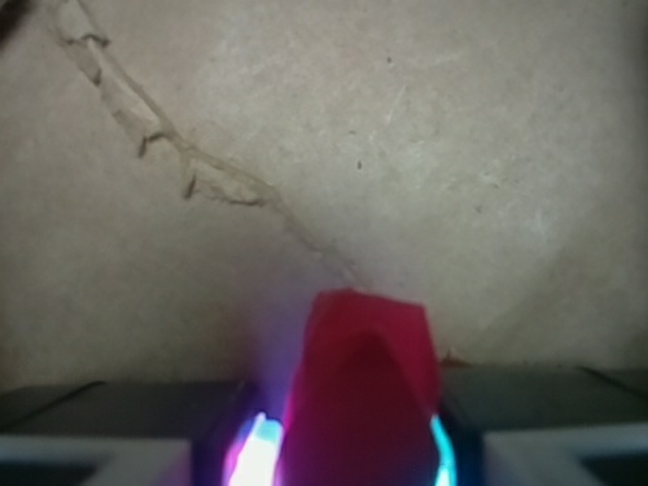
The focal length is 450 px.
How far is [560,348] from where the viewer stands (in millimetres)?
59

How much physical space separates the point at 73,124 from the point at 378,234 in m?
0.043

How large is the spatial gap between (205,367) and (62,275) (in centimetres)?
2.3

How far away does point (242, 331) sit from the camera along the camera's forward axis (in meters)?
0.059

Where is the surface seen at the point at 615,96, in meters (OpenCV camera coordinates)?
(0.039, -0.020, 0.059)

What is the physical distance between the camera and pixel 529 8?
0.059 meters

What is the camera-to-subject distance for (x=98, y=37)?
58 mm

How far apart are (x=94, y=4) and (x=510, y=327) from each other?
70mm

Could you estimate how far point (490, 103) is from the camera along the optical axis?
0.194 ft

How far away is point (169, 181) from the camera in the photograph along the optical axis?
0.193ft

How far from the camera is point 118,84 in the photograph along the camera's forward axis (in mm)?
59

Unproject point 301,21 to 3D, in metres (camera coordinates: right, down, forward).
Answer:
(-0.003, -0.029, 0.059)

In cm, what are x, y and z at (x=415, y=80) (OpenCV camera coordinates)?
(1.2, -2.1, 5.9)

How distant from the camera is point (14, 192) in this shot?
0.191 feet

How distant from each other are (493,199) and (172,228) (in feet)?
0.139

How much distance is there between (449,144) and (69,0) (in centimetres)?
5.4

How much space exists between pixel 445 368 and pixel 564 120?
36mm

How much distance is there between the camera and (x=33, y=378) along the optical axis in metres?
0.059
